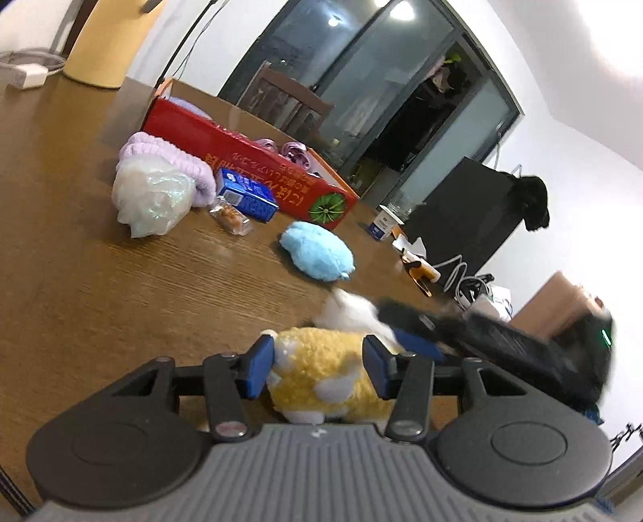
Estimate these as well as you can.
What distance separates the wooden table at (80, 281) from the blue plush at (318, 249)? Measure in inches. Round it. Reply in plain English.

A string stretched from the wooden table at (80, 281) to the blue plush at (318, 249) would measure 9 in.

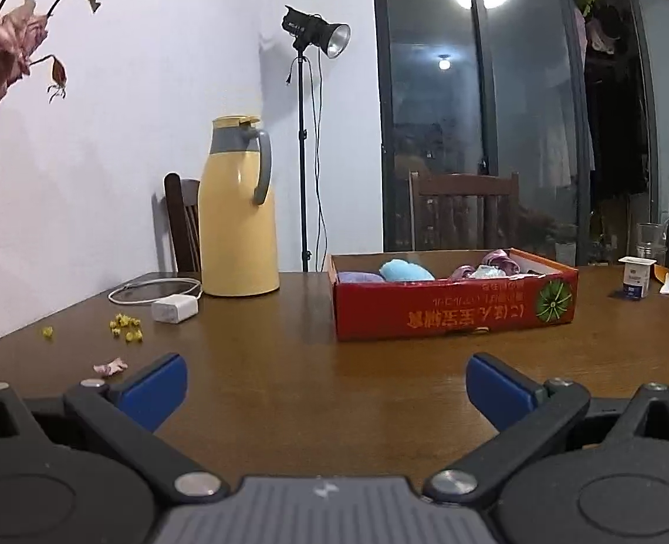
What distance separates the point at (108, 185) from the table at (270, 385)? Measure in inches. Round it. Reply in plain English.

A string stretched from the point at (108, 185) to the table at (270, 385) would measure 25 in.

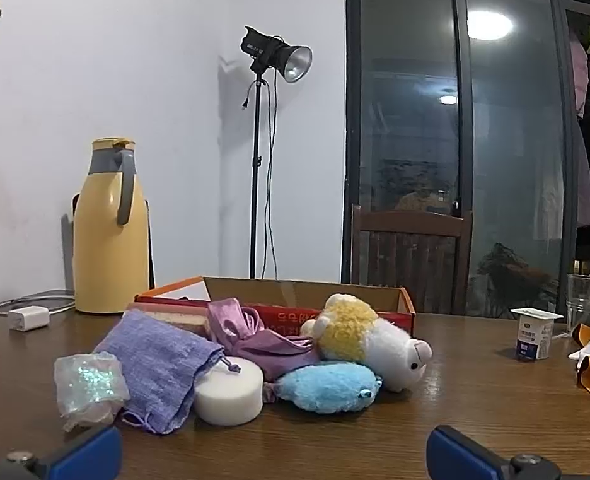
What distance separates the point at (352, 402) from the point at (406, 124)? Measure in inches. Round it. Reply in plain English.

A string stretched from the point at (352, 402) to the point at (406, 124) would measure 83 in.

